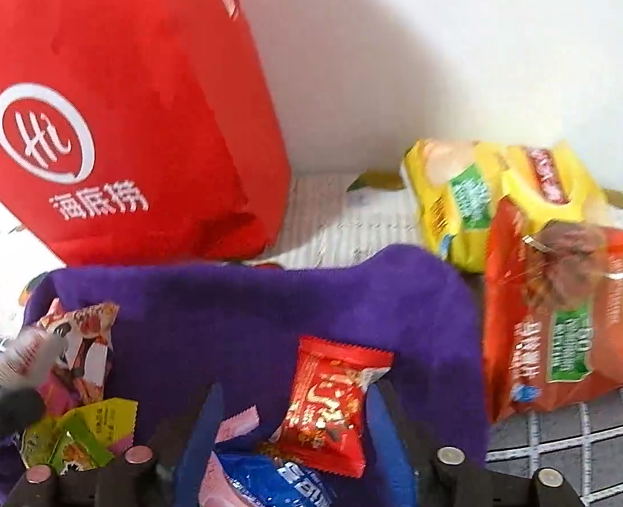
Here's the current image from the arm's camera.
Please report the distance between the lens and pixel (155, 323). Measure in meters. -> 0.236 meters
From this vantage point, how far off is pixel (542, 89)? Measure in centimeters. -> 23.6 centimeters
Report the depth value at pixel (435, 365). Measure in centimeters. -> 16.6 centimeters
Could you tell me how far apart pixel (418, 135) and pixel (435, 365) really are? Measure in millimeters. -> 210 millimeters
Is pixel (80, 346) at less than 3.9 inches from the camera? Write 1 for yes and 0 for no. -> 0
